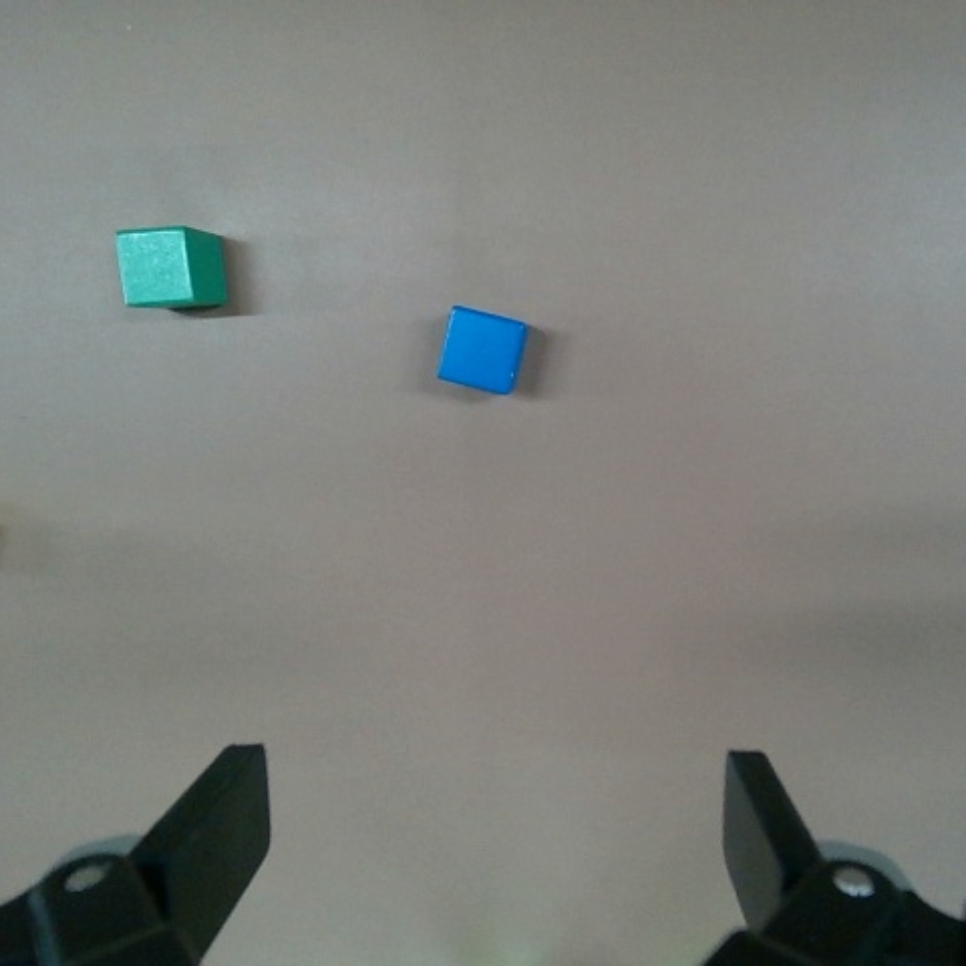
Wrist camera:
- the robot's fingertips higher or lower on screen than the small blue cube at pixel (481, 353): lower
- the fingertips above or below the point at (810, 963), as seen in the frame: above
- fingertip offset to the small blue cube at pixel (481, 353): 1 in left, 4 in up, 14 in forward
